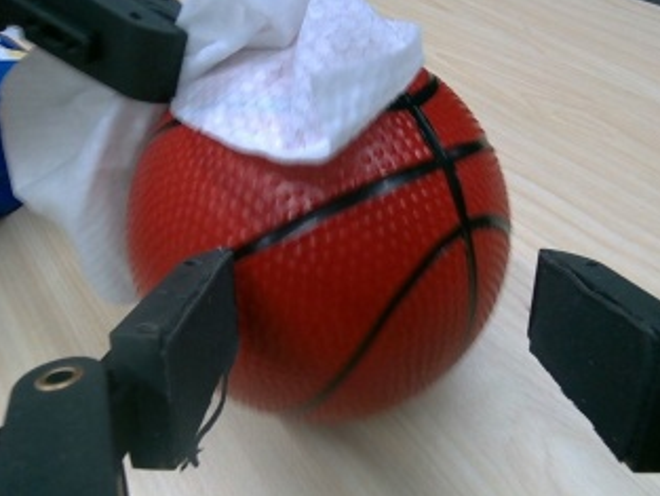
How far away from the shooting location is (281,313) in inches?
4.44

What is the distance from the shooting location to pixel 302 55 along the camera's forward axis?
9.8 centimetres

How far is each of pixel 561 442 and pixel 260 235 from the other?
0.143 metres

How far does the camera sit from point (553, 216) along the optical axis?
235 millimetres

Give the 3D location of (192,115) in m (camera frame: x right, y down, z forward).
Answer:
(-0.037, -0.036, 0.124)

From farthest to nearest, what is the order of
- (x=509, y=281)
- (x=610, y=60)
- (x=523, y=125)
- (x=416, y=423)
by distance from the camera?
(x=610, y=60), (x=523, y=125), (x=509, y=281), (x=416, y=423)

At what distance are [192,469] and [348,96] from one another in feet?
0.504

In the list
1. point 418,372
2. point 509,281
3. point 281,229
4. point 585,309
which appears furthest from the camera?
point 509,281

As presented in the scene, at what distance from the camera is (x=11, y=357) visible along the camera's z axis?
0.212 m

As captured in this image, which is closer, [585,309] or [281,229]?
[585,309]

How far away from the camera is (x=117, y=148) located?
13.4 cm

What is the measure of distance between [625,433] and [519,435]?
0.114 m

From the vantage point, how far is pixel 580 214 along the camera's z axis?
0.235 metres

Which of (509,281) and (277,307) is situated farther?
(509,281)

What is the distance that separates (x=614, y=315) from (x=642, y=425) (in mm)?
17

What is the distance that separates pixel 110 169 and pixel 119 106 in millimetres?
20

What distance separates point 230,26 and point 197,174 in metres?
0.039

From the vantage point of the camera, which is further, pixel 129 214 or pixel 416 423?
pixel 416 423

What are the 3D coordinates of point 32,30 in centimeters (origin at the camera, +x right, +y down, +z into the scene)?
(-7.3, -5.4, 11.4)

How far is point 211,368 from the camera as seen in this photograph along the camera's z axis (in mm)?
79

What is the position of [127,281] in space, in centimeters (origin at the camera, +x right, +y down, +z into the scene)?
(-7.1, 1.2, 16.3)

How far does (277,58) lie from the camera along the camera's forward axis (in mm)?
120

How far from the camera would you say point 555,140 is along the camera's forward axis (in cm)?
27.0
